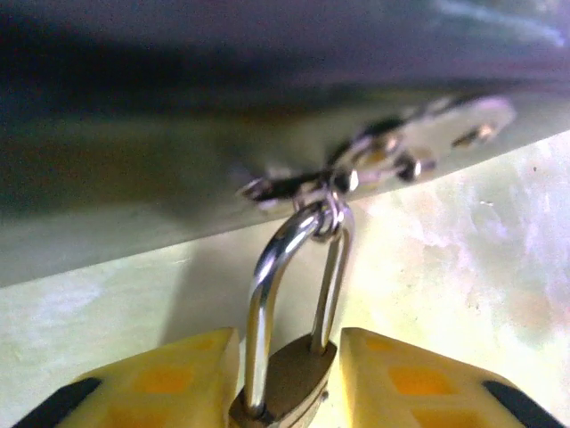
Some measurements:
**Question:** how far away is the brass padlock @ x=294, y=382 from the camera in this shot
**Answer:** Close to 3.2 inches.

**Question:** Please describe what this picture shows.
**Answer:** A padlock with a shiny metal shackle hangs from metal hardware on a dark grey surface, between two yellow gripper fingers and in front of a pale background.

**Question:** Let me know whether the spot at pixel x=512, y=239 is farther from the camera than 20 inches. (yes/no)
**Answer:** No

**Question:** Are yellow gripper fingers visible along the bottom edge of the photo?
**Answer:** Yes, two yellow gripper fingers are visible there.

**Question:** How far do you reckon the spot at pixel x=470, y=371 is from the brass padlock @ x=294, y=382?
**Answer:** About 1.5 inches, straight-line.

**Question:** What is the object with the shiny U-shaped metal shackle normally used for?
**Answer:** Locking and securing things.

